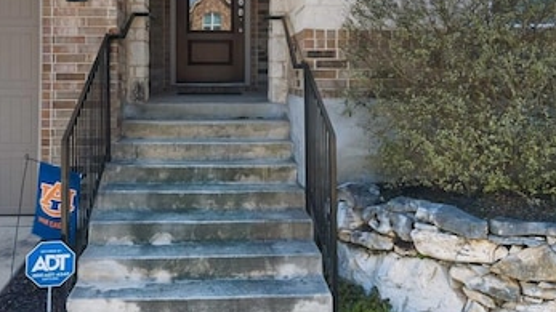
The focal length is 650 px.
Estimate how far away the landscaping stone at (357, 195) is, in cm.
431.2
